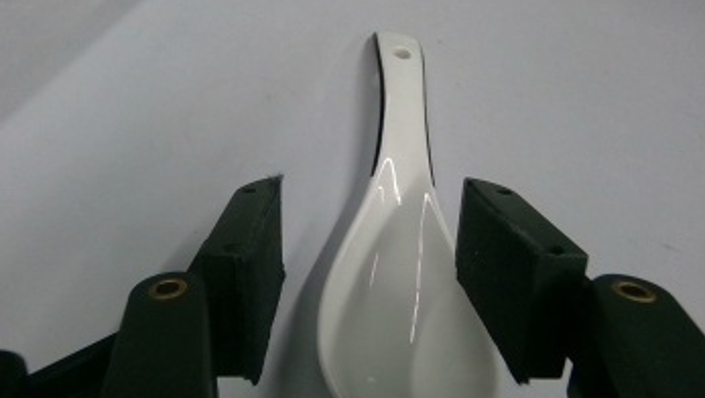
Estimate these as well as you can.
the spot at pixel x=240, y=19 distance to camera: 0.157m
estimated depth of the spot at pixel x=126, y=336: 0.056m
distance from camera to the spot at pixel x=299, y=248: 0.126m
